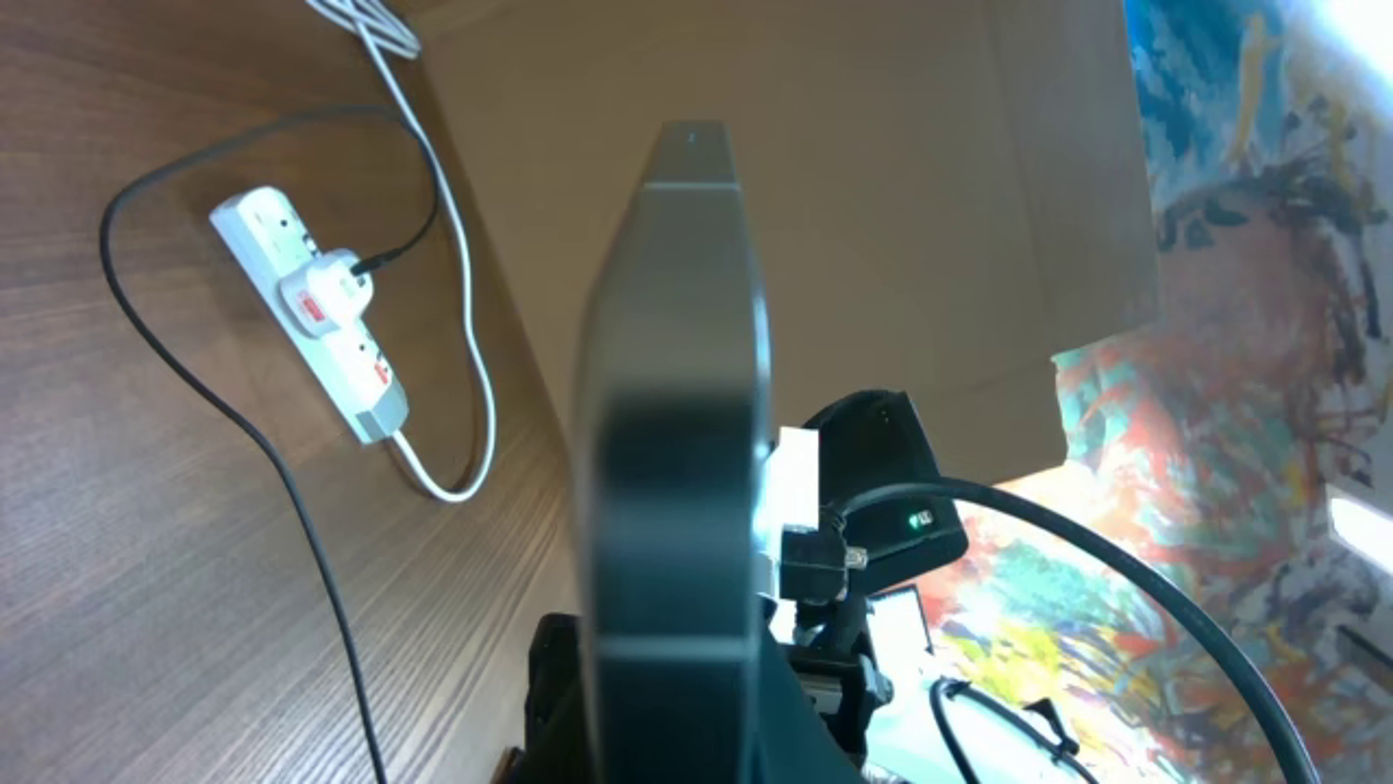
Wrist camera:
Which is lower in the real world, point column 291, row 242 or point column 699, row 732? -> point column 291, row 242
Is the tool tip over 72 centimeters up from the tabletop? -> no
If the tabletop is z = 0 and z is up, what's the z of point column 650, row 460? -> 35.7 centimeters
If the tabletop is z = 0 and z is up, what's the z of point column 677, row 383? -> 36.0 centimeters
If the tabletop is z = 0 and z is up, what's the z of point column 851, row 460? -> 36.9 centimeters
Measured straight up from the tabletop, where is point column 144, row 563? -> 0.0 centimeters
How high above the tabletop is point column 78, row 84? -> 0.0 centimeters
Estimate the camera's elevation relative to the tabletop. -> 37.1 centimeters
